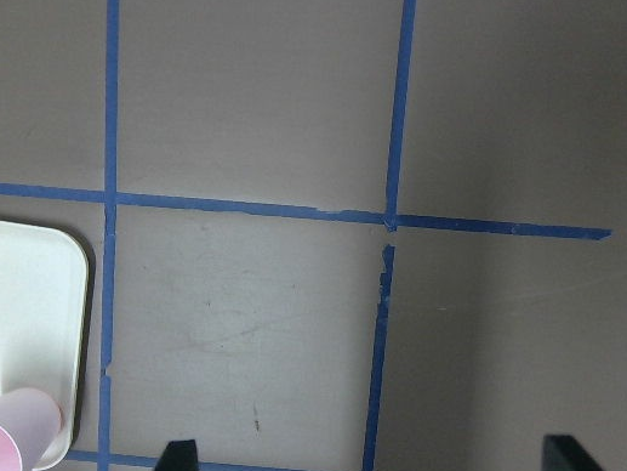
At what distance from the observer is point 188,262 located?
488 millimetres

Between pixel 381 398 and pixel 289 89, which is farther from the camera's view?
pixel 381 398

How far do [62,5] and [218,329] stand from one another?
291 mm

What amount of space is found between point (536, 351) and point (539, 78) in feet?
0.754

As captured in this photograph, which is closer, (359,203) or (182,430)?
(359,203)

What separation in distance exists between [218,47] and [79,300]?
24.4 centimetres

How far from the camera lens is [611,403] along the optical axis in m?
0.492

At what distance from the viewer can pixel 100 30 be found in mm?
458

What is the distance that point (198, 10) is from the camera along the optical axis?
1.483 feet

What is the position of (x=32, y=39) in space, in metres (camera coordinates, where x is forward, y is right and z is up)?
(0.462, -0.225, 0.157)

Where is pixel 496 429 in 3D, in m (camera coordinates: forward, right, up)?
(0.501, 0.164, -0.174)

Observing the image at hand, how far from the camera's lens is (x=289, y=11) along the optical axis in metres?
0.449

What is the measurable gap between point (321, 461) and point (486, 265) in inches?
9.12

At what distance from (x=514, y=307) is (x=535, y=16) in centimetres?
23.7

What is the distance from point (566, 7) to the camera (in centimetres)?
43.9

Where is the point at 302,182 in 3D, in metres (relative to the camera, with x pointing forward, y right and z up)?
(0.472, -0.009, 0.044)

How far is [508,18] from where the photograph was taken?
44.2 centimetres

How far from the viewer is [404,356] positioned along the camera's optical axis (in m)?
0.493

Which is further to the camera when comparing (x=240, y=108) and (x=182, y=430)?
(x=182, y=430)

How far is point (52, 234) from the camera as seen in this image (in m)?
0.485

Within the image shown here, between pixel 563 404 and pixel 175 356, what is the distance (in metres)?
0.347
